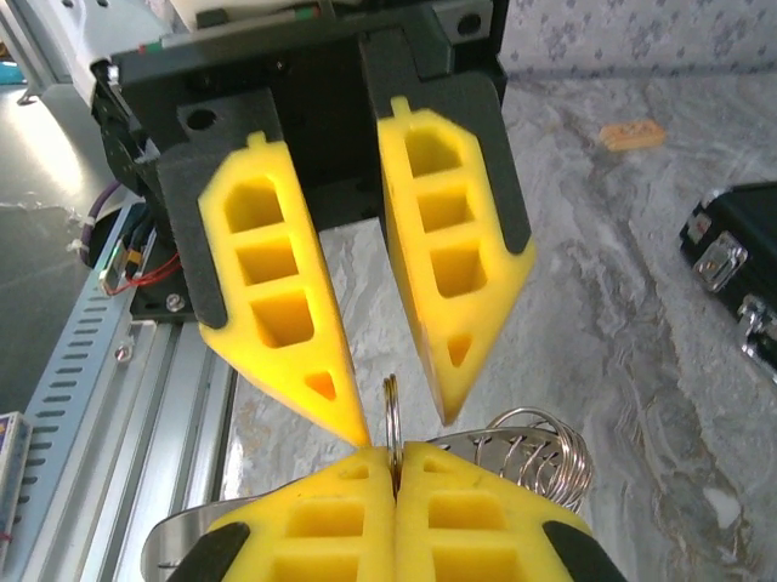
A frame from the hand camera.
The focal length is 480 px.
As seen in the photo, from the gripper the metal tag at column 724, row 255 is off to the right.
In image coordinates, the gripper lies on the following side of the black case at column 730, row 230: left.
